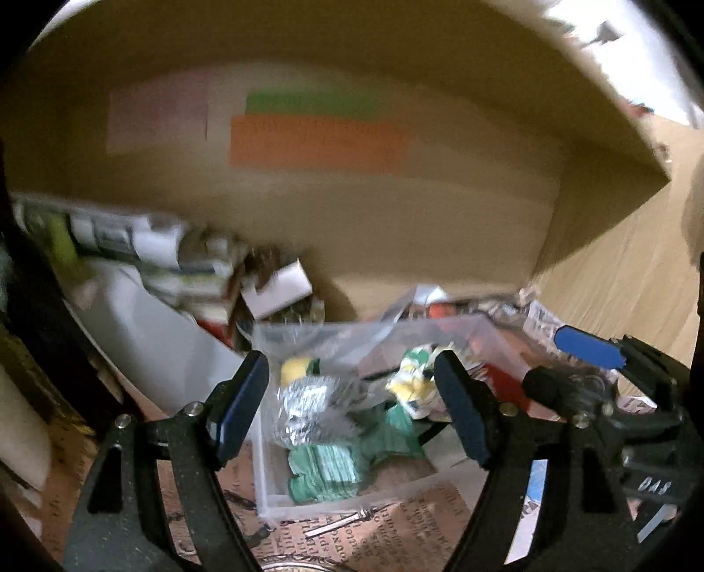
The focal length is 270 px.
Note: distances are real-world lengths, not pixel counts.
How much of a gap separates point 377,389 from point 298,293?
137 millimetres

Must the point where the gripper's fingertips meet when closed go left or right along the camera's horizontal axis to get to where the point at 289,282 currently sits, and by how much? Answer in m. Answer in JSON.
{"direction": "left", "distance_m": 0.065}

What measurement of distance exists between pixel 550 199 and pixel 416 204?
273 mm

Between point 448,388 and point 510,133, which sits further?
point 510,133

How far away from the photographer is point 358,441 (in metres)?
0.160

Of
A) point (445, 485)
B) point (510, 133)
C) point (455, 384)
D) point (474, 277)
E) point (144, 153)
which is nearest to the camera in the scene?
point (455, 384)

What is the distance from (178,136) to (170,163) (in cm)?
3.4

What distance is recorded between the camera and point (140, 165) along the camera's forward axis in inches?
8.86

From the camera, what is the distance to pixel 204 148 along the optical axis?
0.243 meters

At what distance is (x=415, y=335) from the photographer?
281mm

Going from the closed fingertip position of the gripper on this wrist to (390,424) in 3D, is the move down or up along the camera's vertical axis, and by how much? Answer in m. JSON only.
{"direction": "down", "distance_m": 0.062}

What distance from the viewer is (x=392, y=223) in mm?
345

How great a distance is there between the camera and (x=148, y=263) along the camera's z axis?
0.176 metres

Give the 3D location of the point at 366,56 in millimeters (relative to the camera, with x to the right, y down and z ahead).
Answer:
(16, -252, 220)

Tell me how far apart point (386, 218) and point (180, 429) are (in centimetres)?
32.2

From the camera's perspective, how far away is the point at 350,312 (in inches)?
16.01

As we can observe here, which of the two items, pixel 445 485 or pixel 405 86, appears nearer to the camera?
pixel 445 485

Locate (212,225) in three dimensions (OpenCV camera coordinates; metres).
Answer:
(-0.170, -0.072, 0.292)

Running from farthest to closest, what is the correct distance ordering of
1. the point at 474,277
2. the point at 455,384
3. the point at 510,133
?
1. the point at 474,277
2. the point at 510,133
3. the point at 455,384

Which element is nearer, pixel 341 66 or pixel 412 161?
pixel 341 66

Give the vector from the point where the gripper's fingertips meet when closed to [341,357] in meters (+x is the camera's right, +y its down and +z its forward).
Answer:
(-0.011, 0.048, 0.167)

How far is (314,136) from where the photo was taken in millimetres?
267

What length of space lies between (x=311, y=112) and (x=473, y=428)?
307 mm

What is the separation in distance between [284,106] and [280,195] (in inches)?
4.13

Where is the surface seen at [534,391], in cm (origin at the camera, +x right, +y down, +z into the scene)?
(8.9, 5.3, 10.2)

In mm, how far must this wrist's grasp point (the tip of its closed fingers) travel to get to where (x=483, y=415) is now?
74

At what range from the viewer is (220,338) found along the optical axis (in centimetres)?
25.0
